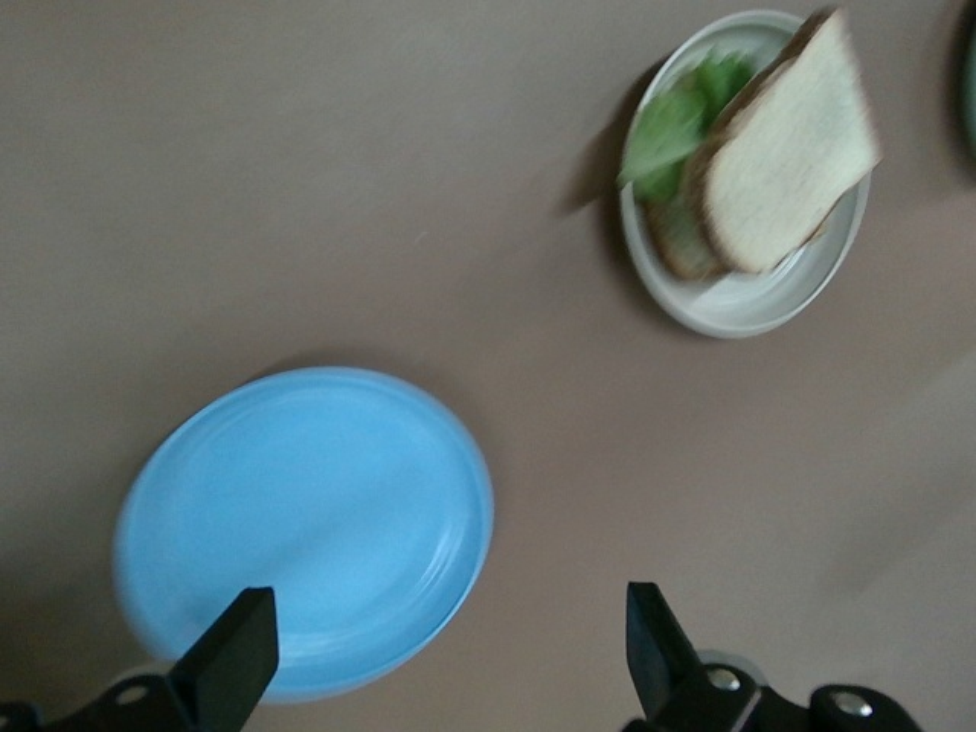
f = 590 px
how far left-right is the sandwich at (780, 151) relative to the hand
Right: 177 mm.

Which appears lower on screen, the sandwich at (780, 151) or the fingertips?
The fingertips.

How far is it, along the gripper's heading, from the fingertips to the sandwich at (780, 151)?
193 mm.

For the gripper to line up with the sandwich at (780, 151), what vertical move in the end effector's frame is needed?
Up: 174 mm.

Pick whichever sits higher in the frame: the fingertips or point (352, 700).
The fingertips.

